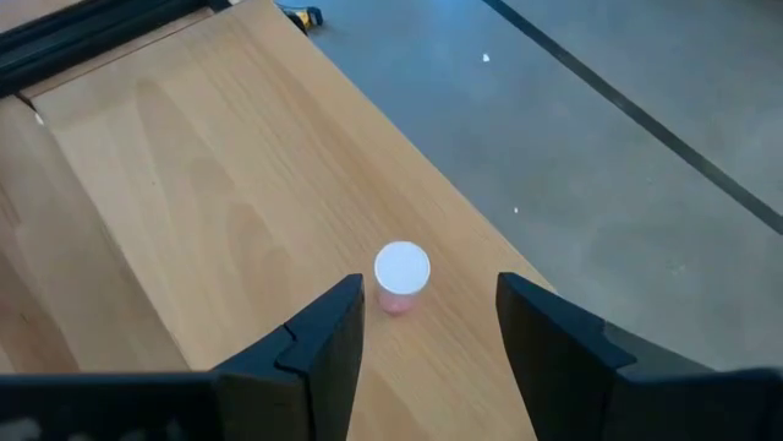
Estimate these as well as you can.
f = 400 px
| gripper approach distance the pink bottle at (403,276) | 68 millimeters. |
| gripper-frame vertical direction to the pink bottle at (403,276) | Down. |
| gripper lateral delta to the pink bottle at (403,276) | Left: 9 millimeters. |
